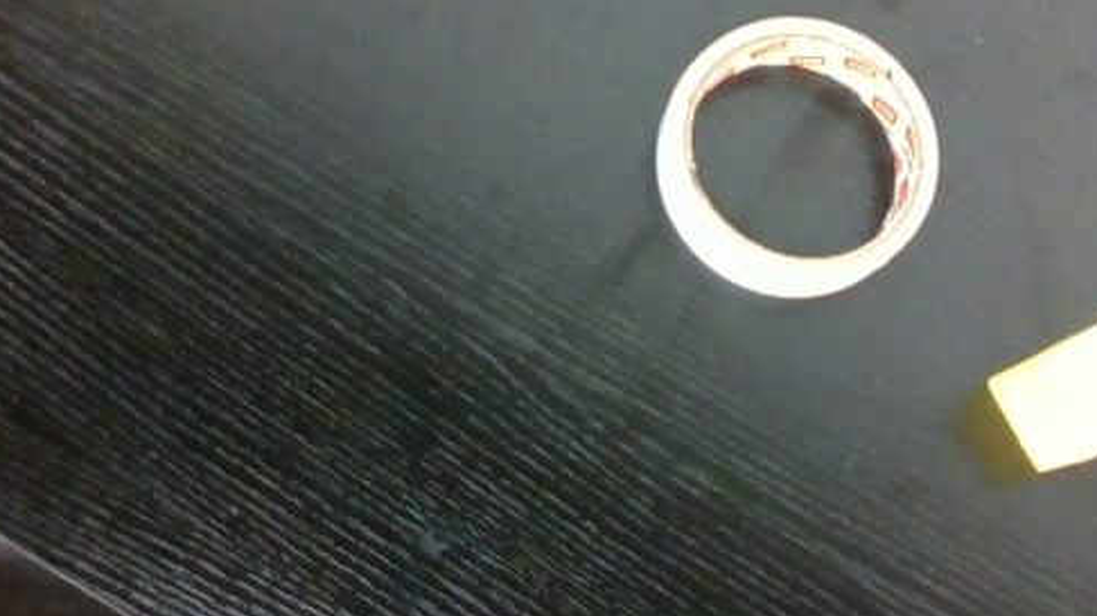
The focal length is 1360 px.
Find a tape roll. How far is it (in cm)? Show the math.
Pixel: (822, 48)
Endpoints: (697, 58), (895, 256)
Apparent span = √((895 − 697)² + (256 − 58)²) = 280 px
Real span ≈ 9.3 cm
Depth = focal length × real span ÷ apparent span = 1360 × 9.3 ÷ 280 = 45.2 cm
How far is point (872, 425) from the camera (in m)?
0.462
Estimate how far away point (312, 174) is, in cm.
44.7
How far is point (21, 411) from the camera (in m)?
0.417
